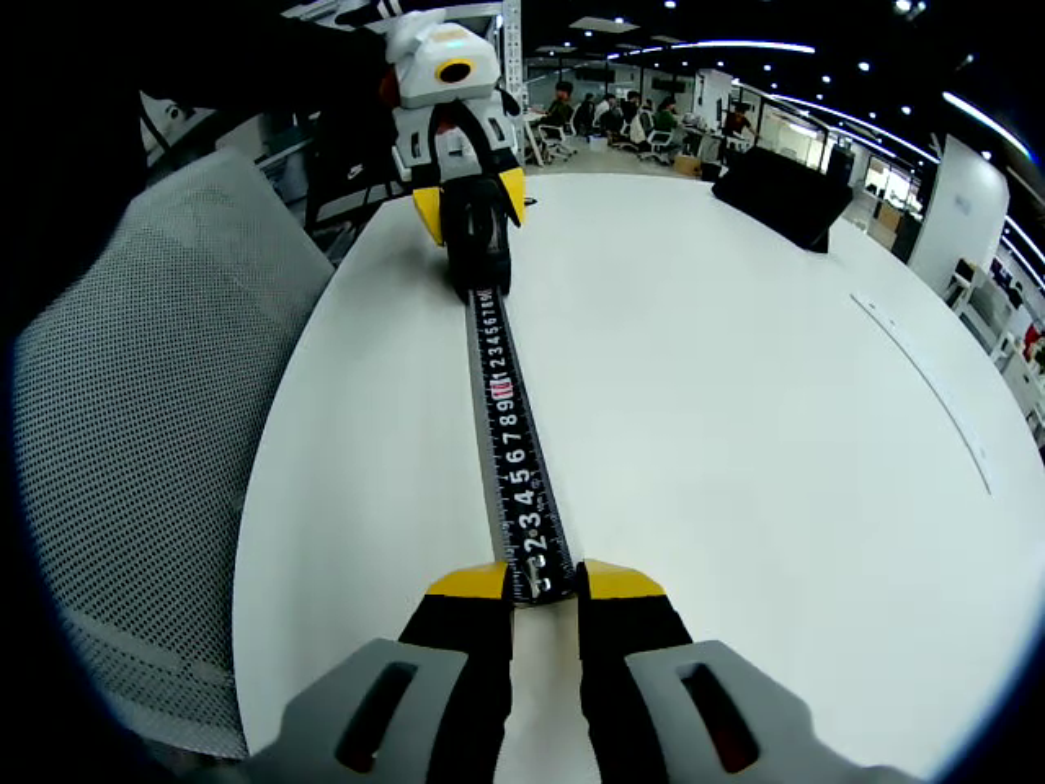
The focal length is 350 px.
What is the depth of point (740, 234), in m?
0.357
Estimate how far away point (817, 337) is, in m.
0.219
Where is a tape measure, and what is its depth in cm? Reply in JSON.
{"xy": [520, 498], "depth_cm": 13.1}
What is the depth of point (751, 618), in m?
0.102
